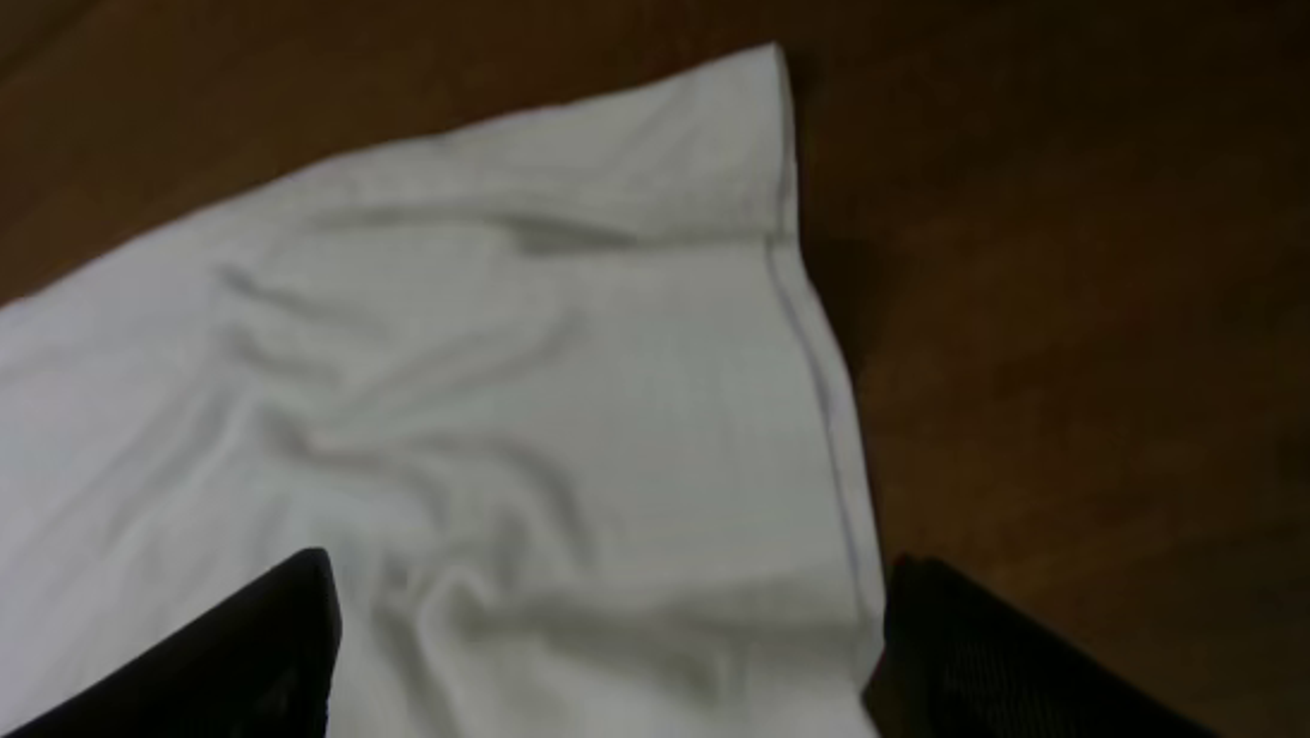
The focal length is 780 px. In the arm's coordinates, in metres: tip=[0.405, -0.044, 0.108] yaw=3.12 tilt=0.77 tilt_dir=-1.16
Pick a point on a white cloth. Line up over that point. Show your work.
White cloth: at (458, 365)
Spot straight below the gripper: (803, 547)
Gap right in the picture: about -0.110 m
Gap up in the picture: about 0.055 m
Picture right, in the arm's axes = (cos(yaw), sin(yaw)) = (cos(3.12), sin(3.12)) = (-1.000, 0.022)
Picture up, in the arm's axes = (-sin(yaw), cos(yaw)) = (-0.022, -1.000)
Move = gap right * picture right + gap up * picture up = -0.110 * (-1.000, 0.022) + 0.055 * (-0.022, -1.000) = (0.109, -0.057) m
New position = tip + move = (0.405, -0.044) + (0.109, -0.057) = (0.514, -0.101) m
Length of the move = sqrt(0.109^2 + (-0.057)^2) = 0.123 m
Lined up already (within 0.02 m)? 0.123 >= 0.02, so no
